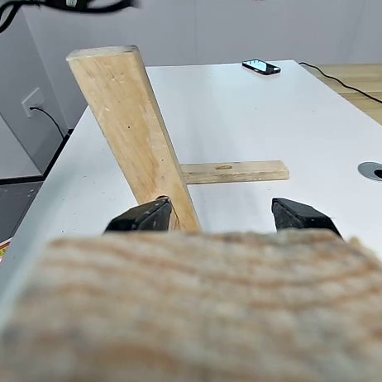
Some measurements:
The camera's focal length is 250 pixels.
depth excess of the phone at 262,68 over the surface at 88,206 - 503 mm
est. distance the phone at 262,68 to the surface at 327,130 - 469 mm
the surface at 227,294 depth estimate - 59 mm
front-most of the surface at 205,154, the surface at 371,192 - The surface at 371,192
